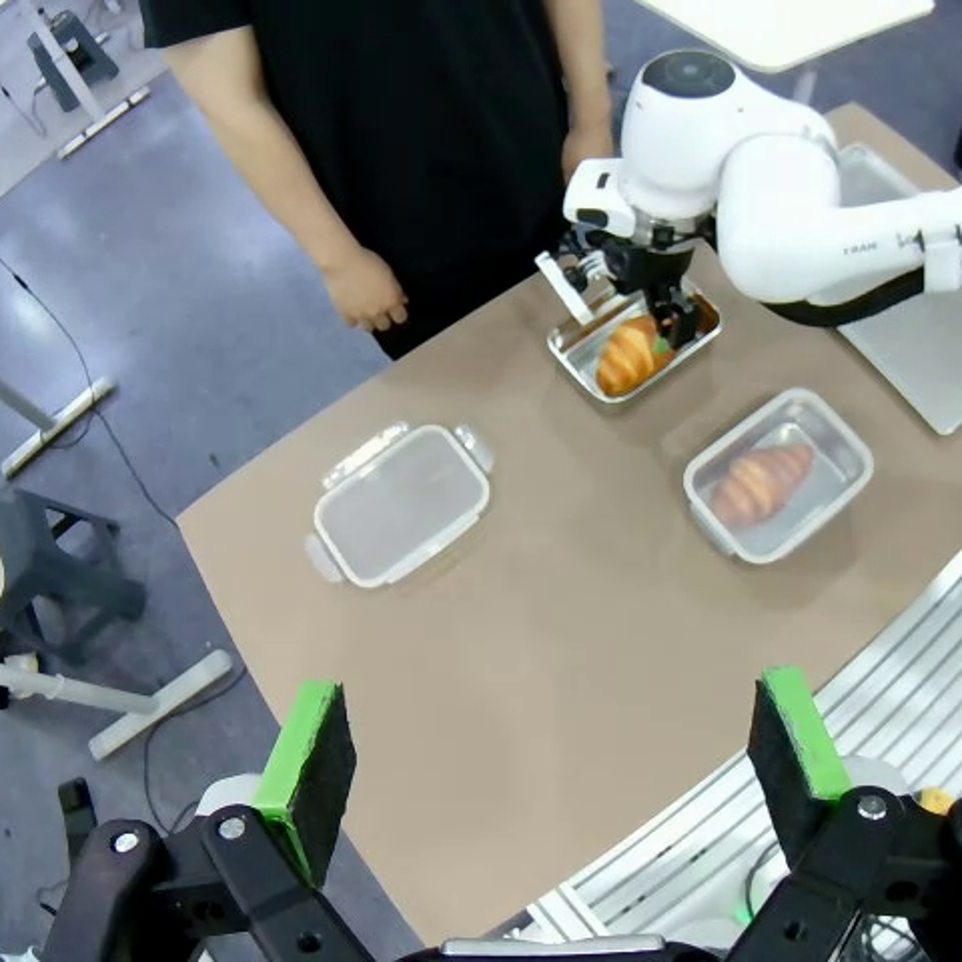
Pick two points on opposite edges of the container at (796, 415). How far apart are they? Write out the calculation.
Real span: about 13.8 cm
Edges: (736, 427), (817, 529)
Span in the image = sqrt((817 - 736)^2 + (529 - 427)^2) = 130 px
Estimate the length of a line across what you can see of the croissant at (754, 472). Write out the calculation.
Real span: about 7.0 cm
Edges: (739, 457), (784, 502)
Span in the image = sqrt((784 - 739)^2 + (502 - 457)^2) = 64 px
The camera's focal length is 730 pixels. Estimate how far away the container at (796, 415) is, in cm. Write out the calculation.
Distance from the camera = focal length * real span / span in the image = 730 * 13.8 / 130 = 77.5 cm
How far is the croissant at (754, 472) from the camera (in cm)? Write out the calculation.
Distance from the camera = focal length * real span / span in the image = 730 * 7.0 / 64 = 79.8 cm
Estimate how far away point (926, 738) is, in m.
0.80
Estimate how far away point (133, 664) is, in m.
1.67
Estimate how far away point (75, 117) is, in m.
2.42
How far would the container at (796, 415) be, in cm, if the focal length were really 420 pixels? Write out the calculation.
Distance from the camera = focal length * real span / span in the image = 420 * 13.8 / 130 = 44.6 cm
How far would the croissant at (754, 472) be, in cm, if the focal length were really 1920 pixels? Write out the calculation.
Distance from the camera = focal length * real span / span in the image = 1920 * 7.0 / 64 = 210.0 cm
